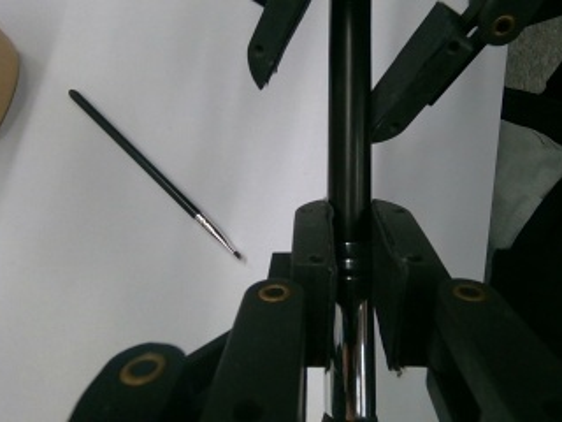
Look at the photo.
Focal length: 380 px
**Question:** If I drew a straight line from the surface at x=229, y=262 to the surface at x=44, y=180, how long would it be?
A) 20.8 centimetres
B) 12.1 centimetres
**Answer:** B) 12.1 centimetres

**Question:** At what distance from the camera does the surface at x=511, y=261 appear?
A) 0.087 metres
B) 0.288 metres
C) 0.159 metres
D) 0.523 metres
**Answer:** B) 0.288 metres

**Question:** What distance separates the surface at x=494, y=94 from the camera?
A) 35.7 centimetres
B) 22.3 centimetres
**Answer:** B) 22.3 centimetres

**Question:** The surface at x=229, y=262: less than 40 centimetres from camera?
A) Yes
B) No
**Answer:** A) Yes

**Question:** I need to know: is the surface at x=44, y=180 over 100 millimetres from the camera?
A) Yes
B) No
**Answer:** A) Yes

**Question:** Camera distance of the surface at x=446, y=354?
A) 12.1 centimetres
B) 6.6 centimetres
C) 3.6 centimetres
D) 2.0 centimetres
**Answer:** B) 6.6 centimetres

